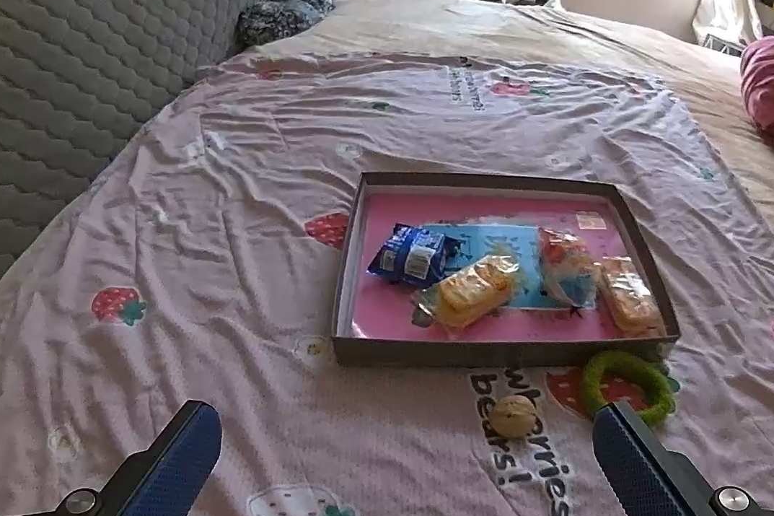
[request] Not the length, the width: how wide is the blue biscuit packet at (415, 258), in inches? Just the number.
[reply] 2.5
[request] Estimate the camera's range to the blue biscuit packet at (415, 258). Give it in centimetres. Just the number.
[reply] 40.8
